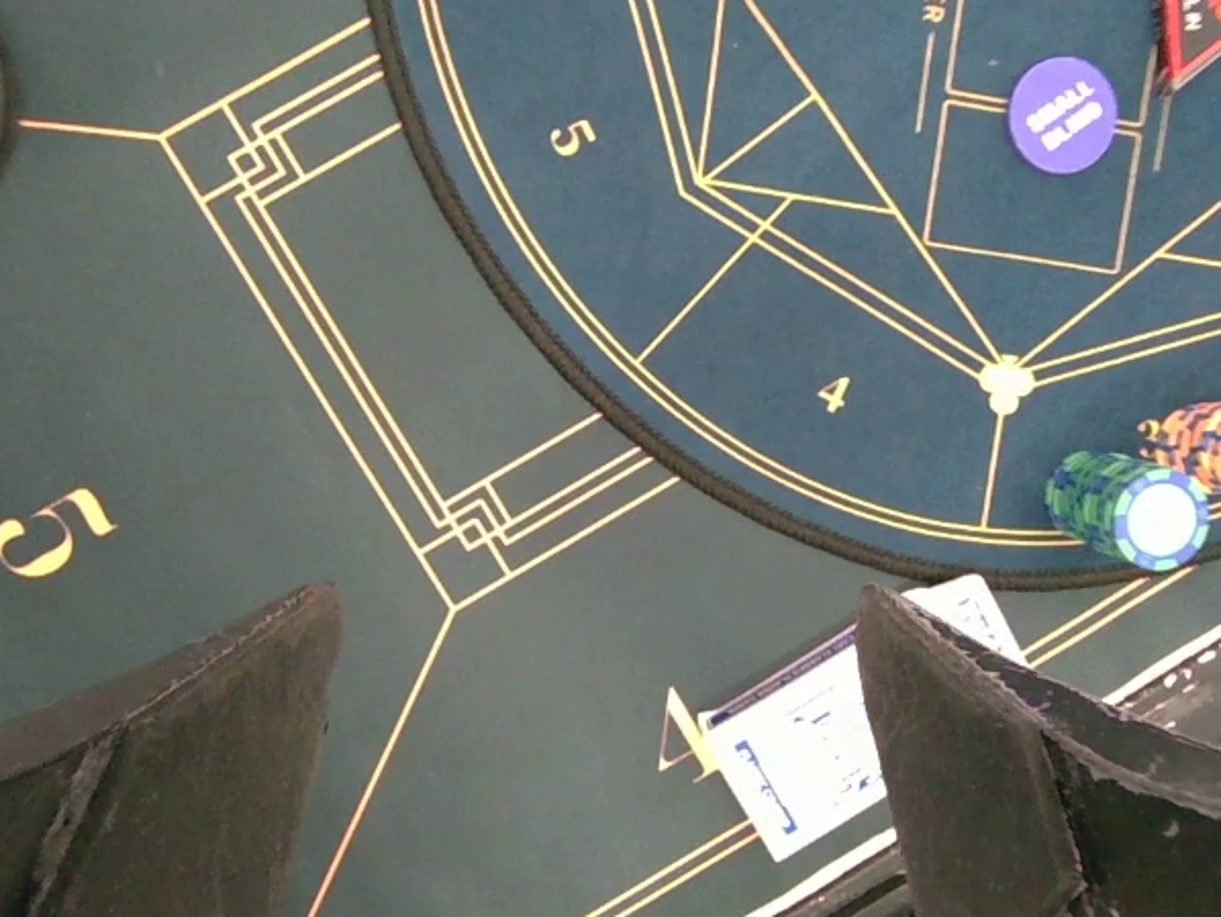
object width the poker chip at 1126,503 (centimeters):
3.8
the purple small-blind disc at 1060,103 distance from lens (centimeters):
36.5
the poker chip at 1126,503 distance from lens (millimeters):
335
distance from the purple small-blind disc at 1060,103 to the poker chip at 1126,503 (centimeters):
16.9
